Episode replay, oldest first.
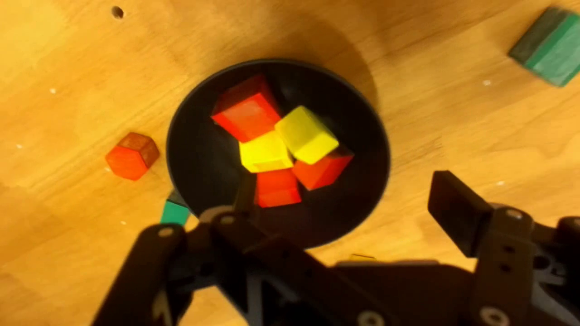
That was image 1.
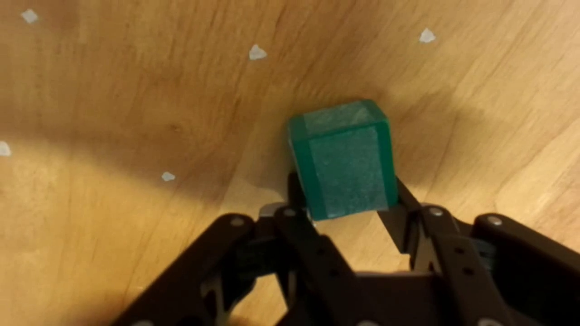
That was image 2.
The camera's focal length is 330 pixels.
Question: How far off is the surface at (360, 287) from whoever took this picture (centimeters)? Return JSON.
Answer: {"value_cm": 7.8}

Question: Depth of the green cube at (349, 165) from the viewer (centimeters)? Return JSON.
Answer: {"value_cm": 13.2}

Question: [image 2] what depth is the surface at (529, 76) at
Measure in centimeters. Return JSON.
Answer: {"value_cm": 15.2}

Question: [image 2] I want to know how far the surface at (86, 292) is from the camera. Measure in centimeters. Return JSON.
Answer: {"value_cm": 19.4}

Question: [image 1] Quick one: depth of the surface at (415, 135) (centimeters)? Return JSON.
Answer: {"value_cm": 29.9}

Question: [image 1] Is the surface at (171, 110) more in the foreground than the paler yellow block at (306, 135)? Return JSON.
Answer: {"value": false}

